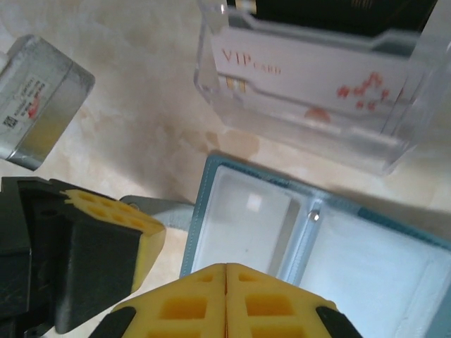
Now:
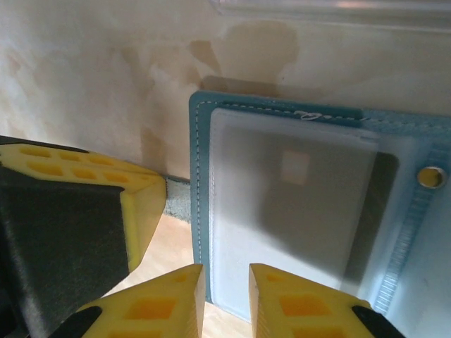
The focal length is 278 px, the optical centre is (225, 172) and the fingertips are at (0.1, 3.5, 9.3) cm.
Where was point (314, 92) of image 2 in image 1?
[265, 167]
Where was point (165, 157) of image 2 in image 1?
[177, 189]
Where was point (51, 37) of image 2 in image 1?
[118, 107]
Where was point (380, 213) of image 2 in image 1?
[290, 230]
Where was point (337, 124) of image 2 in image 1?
[277, 184]
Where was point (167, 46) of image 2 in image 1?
[193, 130]
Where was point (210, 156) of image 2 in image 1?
[211, 190]
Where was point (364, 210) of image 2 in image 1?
[284, 229]
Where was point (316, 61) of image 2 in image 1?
[266, 154]
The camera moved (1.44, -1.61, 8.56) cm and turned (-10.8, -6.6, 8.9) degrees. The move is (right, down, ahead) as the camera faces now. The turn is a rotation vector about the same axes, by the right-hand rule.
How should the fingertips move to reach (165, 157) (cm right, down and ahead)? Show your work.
Match in image 1: (177, 189)
Lens distortion: small
With the camera's turn undone = (177, 189) rotated by (10.8, 6.6, -8.9) degrees = (208, 141)
Parallax in x = 208 − 165 = 43 px
Pixels from centre = 208 − 225 = -17 px
Depth = (focal length × move right − pixels from centre × move ahead) / parallax = (278 × 1.44 − (-17) × 8.56) / 43 = (400.32 − (-145.52)) / 43 = 545.84 / 43 = 12.7 cm
Right of the camera = (x − centre x) × depth / focal length = (165 − 225) × 12.7 / 278 = -2.7 cm
Down from the camera = (y − centre y) × depth / focal length = (157 − 172) × 12.7 / 278 = -0.7 cm
Offset = (right, down, depth) − fingertips = (-2.7, -0.7, 12.7) − (0.1, 3.5, 9.3) = (-2.8, -4.2, 3.4) cm
If I closed now, would that point be between the fingertips? no
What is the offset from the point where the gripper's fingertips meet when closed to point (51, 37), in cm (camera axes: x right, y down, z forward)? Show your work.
Match in image 1: (118, 107)
Lens distortion: small
With the camera's turn undone = (118, 107) rotated by (10.8, 6.6, -8.9) degrees = (135, 68)
Parallax in x = 135 − 51 = 84 px
Pixels from centre = 135 − 225 = -90 px
Depth = (focal length × move right − pixels from centre × move ahead) / parallax = (278 × 1.44 − (-90) × 8.56) / 84 = (400.32 − (-770.4)) / 84 = 1170.72 / 84 = 13.9 cm
Right of the camera ≈ -8.9 cm
Down from the camera ≈ -6.8 cm
Offset = (right, down, depth) − fingertips = (-8.9, -6.8, 13.9) − (0.1, 3.5, 9.3) = (-9.0, -10.3, 4.6) cm
If I closed now, would that point be between the fingertips? no
